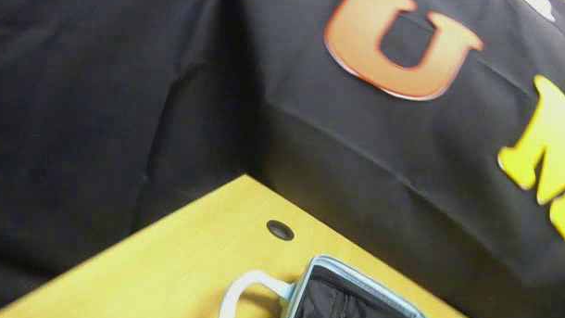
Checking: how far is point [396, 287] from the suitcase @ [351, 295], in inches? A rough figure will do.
My estimate is 9 in.
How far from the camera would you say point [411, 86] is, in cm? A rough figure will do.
Roughly 51 cm.
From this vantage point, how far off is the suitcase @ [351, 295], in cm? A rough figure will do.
That's 33 cm.
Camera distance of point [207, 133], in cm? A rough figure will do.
Maybe 61 cm.
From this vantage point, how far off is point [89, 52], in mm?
That's 389 mm.
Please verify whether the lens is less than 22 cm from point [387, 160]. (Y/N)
N
